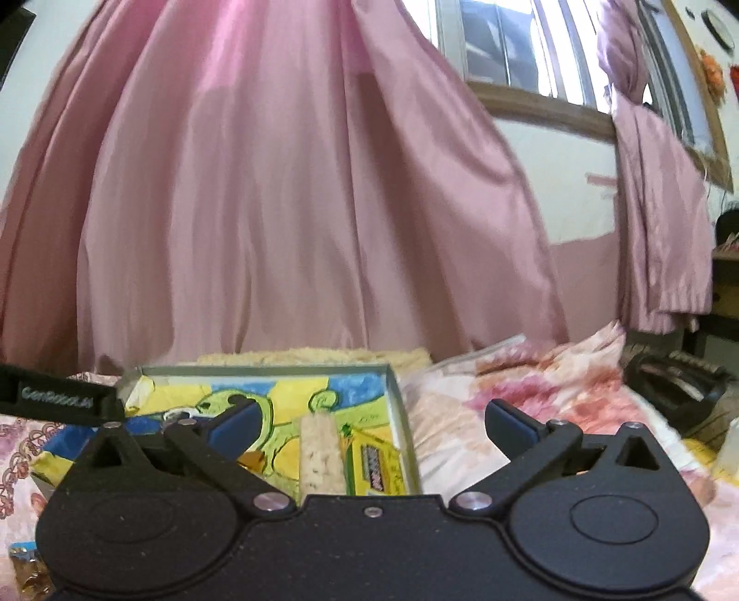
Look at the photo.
- How far does the camera sit from the surface at (358,359)?
a: 0.574m b: 1.115m
- a: 0.574m
- Quick one: depth of the surface at (500,118)?
a: 0.255m b: 0.552m
- b: 0.552m
- Is it the surface at (257,226) or the surface at (221,477) that's farther from the camera?
a: the surface at (257,226) b: the surface at (221,477)
- a: the surface at (257,226)
- What's the range from the camera to the surface at (443,397)?
a: 0.193m b: 0.103m c: 0.362m d: 0.055m
- c: 0.362m
- Give me the depth of the surface at (370,261).
a: 0.568m b: 1.066m
- a: 0.568m
- the surface at (485,86) further than 0.32m from cam
a: Yes b: No
- a: Yes
- How far is the surface at (257,226) away from the surface at (500,118)?
a: 0.331m b: 0.221m c: 0.496m d: 0.744m
- c: 0.496m
